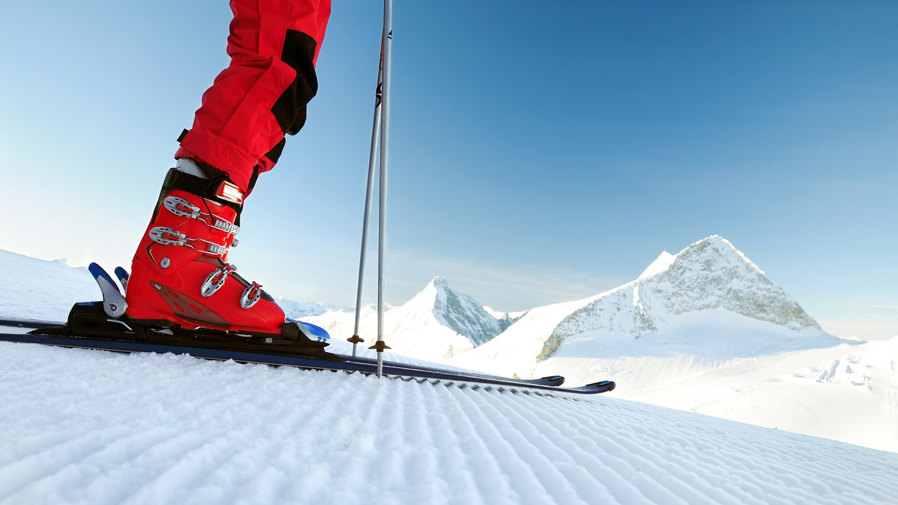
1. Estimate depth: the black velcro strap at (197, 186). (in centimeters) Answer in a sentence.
The black velcro strap at (197, 186) has a depth from the camera of 80.8 centimetres.
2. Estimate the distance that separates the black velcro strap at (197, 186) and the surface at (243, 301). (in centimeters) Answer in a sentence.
The direct distance between the black velcro strap at (197, 186) and the surface at (243, 301) works out to 20.9 centimetres.
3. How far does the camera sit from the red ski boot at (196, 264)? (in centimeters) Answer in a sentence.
The red ski boot at (196, 264) has a depth from the camera of 83.1 centimetres.
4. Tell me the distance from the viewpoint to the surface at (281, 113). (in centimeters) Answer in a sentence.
The surface at (281, 113) sits 86.0 centimetres from the camera.
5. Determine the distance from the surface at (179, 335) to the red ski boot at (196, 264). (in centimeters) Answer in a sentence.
From the surface at (179, 335) to the red ski boot at (196, 264) it is 12.6 centimetres.
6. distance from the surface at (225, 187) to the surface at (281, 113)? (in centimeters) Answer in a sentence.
The actual distance between the surface at (225, 187) and the surface at (281, 113) is close to 16.5 centimetres.
